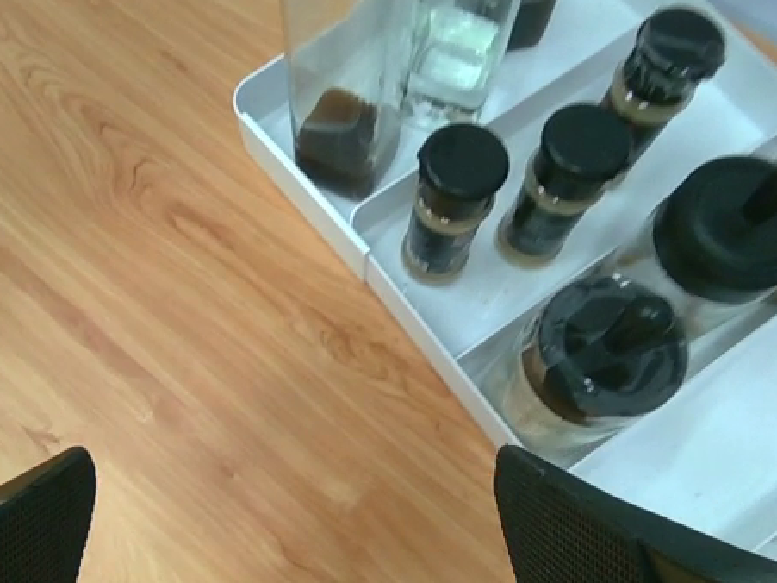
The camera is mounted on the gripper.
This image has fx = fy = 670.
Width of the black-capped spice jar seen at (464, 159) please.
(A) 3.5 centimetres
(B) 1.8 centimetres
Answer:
(A)
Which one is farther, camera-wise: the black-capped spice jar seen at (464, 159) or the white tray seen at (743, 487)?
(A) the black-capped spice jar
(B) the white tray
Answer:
(B)
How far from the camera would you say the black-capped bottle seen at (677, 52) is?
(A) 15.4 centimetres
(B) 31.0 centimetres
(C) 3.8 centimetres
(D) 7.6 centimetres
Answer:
(B)
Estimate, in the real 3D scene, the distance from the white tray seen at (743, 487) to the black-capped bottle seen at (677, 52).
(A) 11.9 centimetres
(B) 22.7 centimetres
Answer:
(B)
